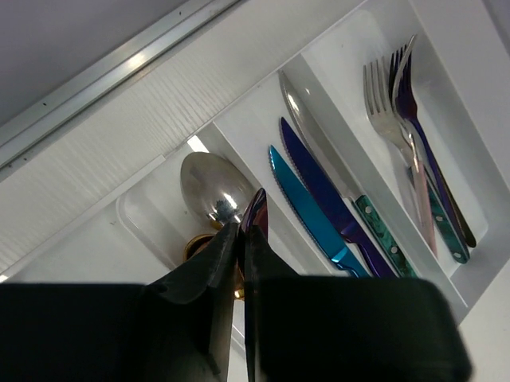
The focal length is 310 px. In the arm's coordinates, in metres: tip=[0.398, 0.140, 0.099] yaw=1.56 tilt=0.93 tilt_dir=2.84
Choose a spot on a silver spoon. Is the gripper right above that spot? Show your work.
Silver spoon: at (209, 185)
Where the gripper would land: (206, 220)
Offset right in the image ≈ 0.002 m
Offset up in the image ≈ 0.024 m
Image right, in the arm's axes = (cos(yaw), sin(yaw)) = (cos(1.56), sin(1.56)) = (0.011, 1.000)
Image up, in the arm's axes = (-sin(yaw), cos(yaw)) = (-1.000, 0.011)
Move = offset right * image right + offset up * image up = 0.002 * (0.011, 1.000) + 0.024 * (-1.000, 0.011) = (-0.024, 0.002) m
Target = tip + move = (0.398, 0.140) + (-0.024, 0.002) = (0.374, 0.142) m
Length of the move = sqrt((-0.024)^2 + 0.002^2) = 0.024 m
Lined up (within 0.02 m)? 0.024 >= 0.02, so no
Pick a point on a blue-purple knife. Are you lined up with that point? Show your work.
Blue-purple knife: at (319, 179)
Where the gripper would land: (206, 220)
Offset right in the image ≈ 0.090 m
Offset up in the image ≈ 0.030 m
Image right, in the arm's axes = (cos(yaw), sin(yaw)) = (cos(1.56), sin(1.56)) = (0.011, 1.000)
Image up, in the arm's axes = (-sin(yaw), cos(yaw)) = (-1.000, 0.011)
Move = offset right * image right + offset up * image up = 0.090 * (0.011, 1.000) + 0.030 * (-1.000, 0.011) = (-0.029, 0.090) m
Target = tip + move = (0.398, 0.140) + (-0.029, 0.090) = (0.369, 0.230) m
Length of the move = sqrt((-0.029)^2 + 0.090^2) = 0.095 m
Lined up (within 0.02 m)? 0.095 >= 0.02, so no
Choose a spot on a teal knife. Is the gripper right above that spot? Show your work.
Teal knife: at (311, 211)
Where the gripper would land: (206, 220)
Offset right in the image ≈ 0.083 m
Offset up in the image ≈ 0.005 m
Image right, in the arm's axes = (cos(yaw), sin(yaw)) = (cos(1.56), sin(1.56)) = (0.011, 1.000)
Image up, in the arm's axes = (-sin(yaw), cos(yaw)) = (-1.000, 0.011)
Move = offset right * image right + offset up * image up = 0.083 * (0.011, 1.000) + 0.005 * (-1.000, 0.011) = (-0.004, 0.083) m
Target = tip + move = (0.398, 0.140) + (-0.004, 0.083) = (0.394, 0.223) m
Length of the move = sqrt((-0.004)^2 + 0.083^2) = 0.083 m
Lined up (within 0.02 m)? 0.083 >= 0.02, so no
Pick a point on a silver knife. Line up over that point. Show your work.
Silver knife: at (307, 127)
Where the gripper would land: (206, 220)
Offset right in the image ≈ 0.078 m
Offset up in the image ≈ 0.070 m
Image right, in the arm's axes = (cos(yaw), sin(yaw)) = (cos(1.56), sin(1.56)) = (0.011, 1.000)
Image up, in the arm's axes = (-sin(yaw), cos(yaw)) = (-1.000, 0.011)
Move = offset right * image right + offset up * image up = 0.078 * (0.011, 1.000) + 0.070 * (-1.000, 0.011) = (-0.069, 0.079) m
Target = tip + move = (0.398, 0.140) + (-0.069, 0.079) = (0.329, 0.219) m
Length of the move = sqrt((-0.069)^2 + 0.079^2) = 0.105 m
Lined up before the move (within 0.02 m)? 0.105 >= 0.02, so no
